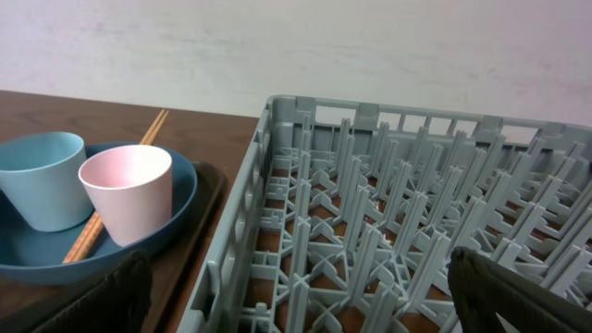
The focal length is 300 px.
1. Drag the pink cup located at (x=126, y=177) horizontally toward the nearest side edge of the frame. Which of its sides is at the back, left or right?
right
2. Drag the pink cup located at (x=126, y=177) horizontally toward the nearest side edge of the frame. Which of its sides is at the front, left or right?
left
